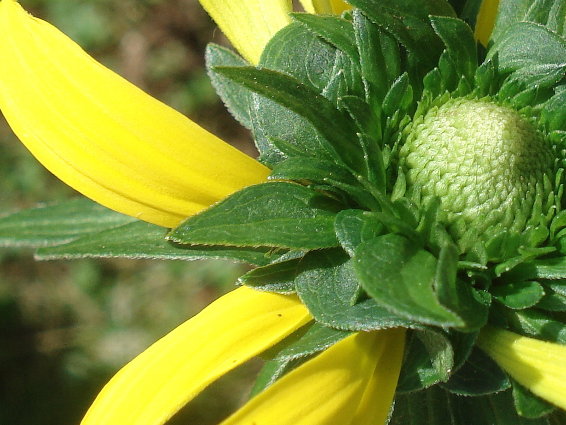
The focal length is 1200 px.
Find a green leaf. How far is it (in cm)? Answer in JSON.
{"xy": [145, 246], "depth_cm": 11.2}
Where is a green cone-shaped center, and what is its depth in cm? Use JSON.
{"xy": [477, 165], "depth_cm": 11.1}
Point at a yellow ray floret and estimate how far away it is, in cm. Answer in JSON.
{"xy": [105, 125], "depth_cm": 10.1}
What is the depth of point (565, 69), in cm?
11.6
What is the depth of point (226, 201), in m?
0.105
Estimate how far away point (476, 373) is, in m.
0.110
